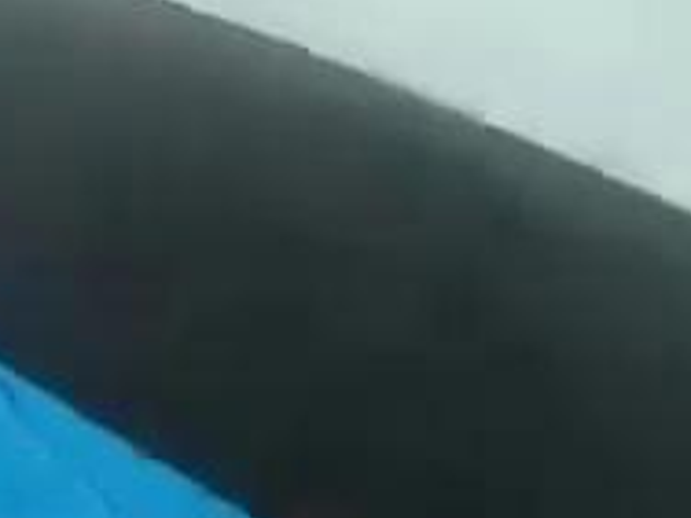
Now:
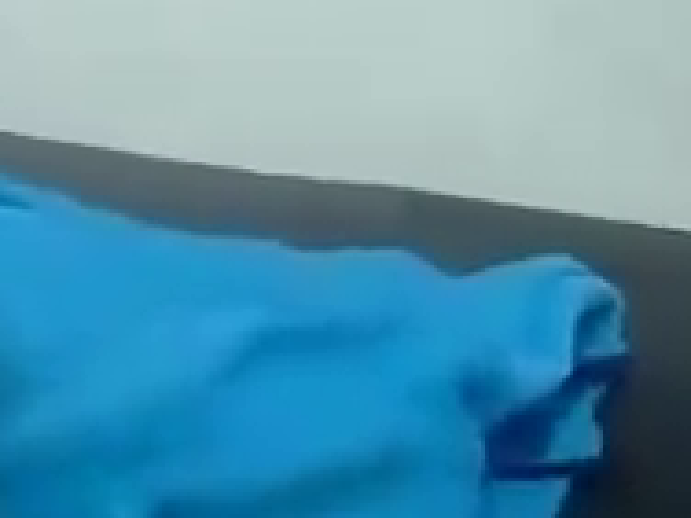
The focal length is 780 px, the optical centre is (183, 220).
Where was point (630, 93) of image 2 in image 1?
out of view
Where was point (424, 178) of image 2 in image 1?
[262, 10]
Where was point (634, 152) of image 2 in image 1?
[595, 46]
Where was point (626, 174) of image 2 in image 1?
[576, 77]
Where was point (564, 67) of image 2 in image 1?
out of view
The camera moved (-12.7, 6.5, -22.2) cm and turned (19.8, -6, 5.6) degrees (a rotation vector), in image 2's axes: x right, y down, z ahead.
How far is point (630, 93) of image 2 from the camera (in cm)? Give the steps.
Match in image 1: out of view, so can't triangulate
Depth by eye: about 55.2 cm
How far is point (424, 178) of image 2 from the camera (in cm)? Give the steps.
Match in image 1: (262, 10)
Lens distortion: too large to triangulate
Depth by eye: about 67.7 cm
